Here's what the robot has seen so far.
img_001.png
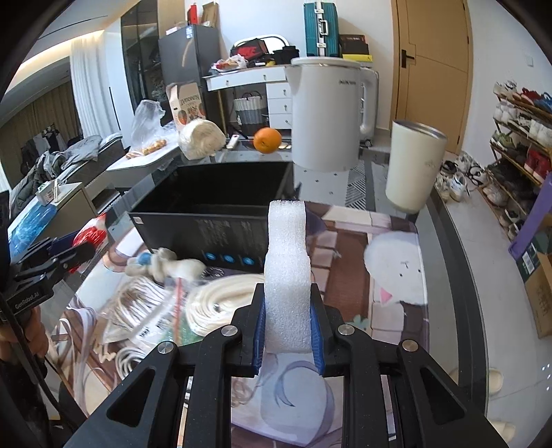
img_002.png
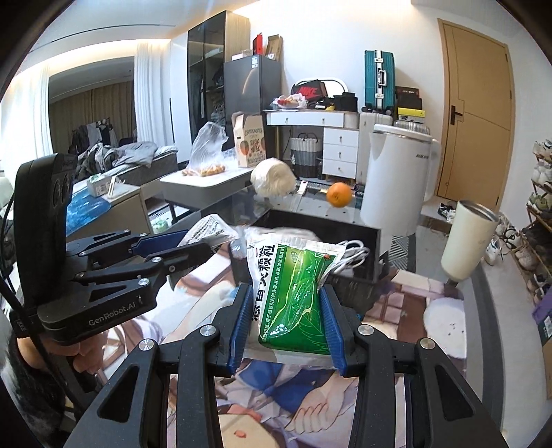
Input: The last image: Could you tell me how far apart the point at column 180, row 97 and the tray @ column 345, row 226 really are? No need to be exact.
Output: 340cm
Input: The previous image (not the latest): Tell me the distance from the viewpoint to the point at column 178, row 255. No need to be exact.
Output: 23cm
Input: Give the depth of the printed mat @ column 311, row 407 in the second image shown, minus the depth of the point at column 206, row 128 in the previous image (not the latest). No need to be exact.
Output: -32cm
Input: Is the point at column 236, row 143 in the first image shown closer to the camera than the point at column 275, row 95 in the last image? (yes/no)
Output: yes
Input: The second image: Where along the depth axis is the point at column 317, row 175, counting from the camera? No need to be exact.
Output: 218cm
